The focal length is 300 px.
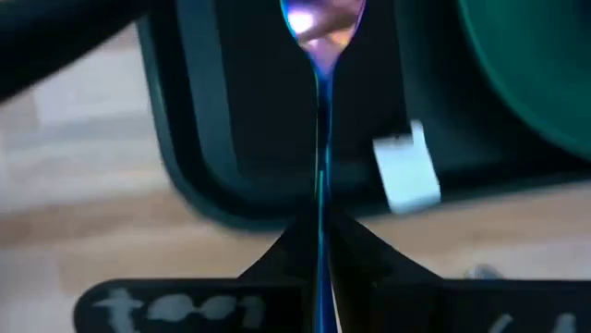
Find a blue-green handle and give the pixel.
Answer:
[320,157]

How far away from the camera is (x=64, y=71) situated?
0.220 m

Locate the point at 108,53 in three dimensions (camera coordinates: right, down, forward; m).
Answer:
(-0.138, -0.085, 0.216)

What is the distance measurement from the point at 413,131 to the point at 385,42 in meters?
0.068

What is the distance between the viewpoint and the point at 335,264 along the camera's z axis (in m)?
0.085

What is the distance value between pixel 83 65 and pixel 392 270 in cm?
25.7

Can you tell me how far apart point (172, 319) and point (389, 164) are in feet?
0.621

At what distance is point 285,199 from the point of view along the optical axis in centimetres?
21.8

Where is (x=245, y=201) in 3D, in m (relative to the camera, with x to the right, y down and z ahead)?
(-0.038, 0.022, 0.215)

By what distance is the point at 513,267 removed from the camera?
0.758 ft

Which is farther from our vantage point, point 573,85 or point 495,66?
point 573,85

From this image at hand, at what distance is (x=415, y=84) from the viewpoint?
8.58 inches

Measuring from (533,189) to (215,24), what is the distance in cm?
25.7

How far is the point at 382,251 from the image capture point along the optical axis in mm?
72

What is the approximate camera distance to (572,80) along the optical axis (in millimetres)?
208

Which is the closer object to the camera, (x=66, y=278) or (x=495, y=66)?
(x=495, y=66)

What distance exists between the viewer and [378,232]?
0.229m

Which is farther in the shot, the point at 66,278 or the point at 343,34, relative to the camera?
the point at 66,278
